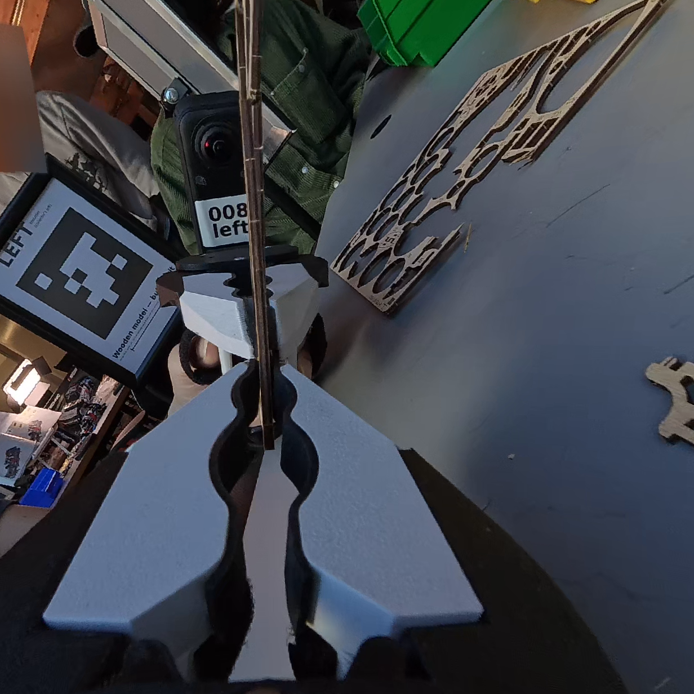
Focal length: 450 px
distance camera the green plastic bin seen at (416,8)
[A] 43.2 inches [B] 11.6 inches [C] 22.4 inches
[C]
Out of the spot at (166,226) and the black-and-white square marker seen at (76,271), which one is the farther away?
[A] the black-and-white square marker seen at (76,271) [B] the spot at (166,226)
[B]
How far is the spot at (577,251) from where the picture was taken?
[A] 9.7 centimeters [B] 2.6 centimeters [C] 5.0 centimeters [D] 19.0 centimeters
[D]
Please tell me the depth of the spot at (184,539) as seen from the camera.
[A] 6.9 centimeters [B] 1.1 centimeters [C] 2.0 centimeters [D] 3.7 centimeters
[A]
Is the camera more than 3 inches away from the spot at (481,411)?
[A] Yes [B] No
[A]
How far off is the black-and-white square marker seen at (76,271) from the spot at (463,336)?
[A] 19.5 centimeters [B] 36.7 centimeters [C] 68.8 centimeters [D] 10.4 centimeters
[C]
